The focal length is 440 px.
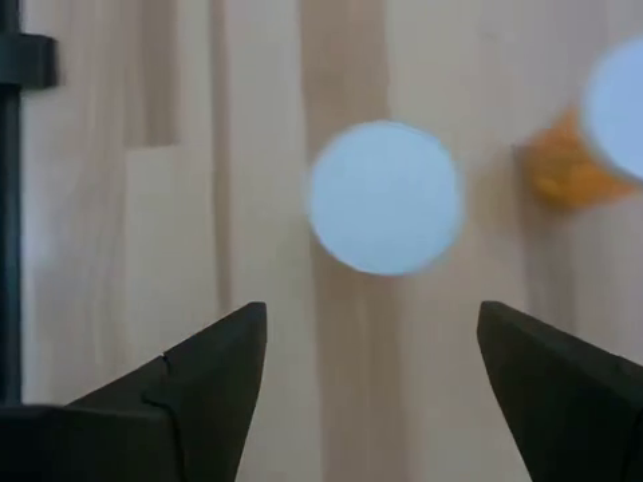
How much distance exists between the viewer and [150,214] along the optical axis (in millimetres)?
204

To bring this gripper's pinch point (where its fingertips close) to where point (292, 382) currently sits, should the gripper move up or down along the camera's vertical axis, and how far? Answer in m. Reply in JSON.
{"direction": "down", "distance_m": 0.042}

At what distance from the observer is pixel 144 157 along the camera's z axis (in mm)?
206

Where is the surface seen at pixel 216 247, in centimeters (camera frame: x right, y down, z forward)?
(-4.7, 0.3, 19.9)

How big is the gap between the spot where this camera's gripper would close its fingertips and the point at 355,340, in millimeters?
83

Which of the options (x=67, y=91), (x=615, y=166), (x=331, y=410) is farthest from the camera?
(x=67, y=91)

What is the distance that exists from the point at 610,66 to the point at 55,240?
0.760 feet

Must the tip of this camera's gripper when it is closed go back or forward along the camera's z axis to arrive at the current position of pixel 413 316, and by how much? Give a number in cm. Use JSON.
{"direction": "forward", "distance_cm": 7.7}

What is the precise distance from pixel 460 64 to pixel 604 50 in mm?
62

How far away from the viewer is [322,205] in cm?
12.7

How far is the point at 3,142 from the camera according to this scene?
0.215m

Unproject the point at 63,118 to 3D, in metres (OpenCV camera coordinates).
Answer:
(-0.125, -0.059, 0.213)

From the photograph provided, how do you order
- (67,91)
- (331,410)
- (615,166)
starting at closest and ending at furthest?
(615,166) < (331,410) < (67,91)

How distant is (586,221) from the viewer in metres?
0.181

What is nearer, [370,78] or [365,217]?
[365,217]

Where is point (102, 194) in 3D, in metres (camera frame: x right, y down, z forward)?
(-0.103, -0.022, 0.207)

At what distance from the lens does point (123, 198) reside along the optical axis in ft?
0.675

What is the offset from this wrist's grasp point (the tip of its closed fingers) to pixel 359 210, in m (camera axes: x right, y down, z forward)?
(-0.002, -0.028, 0.019)

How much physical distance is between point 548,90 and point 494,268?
0.081m

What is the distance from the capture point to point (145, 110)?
0.682ft

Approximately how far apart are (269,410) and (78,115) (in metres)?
0.165

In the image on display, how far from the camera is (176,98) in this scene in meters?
0.206

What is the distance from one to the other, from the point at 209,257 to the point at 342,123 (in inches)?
3.34

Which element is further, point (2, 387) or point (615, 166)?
point (2, 387)

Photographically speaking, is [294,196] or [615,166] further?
[294,196]

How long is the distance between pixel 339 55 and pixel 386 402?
0.155m

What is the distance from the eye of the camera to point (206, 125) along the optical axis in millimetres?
204
